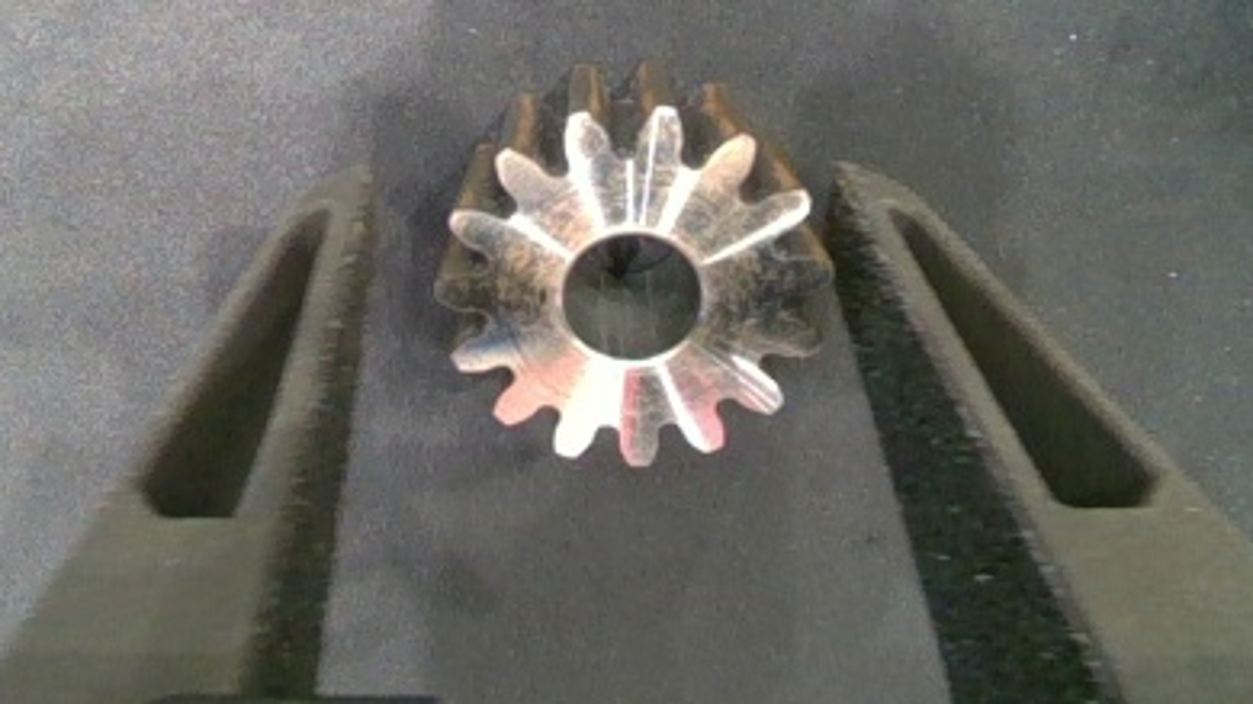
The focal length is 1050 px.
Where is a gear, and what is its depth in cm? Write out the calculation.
Position in the image: (634, 274)
Edges: (453, 236), (815, 293)
Size in the image = sqrt((815 - 453)^2 + (293 - 236)^2) = 366 px
Real size: about 3.8 cm
Depth = focal length * real size / size in the image = 1050 * 3.8 / 366 = 10.9 cm
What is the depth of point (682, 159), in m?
0.107
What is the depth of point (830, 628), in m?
0.156
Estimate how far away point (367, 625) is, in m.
0.162
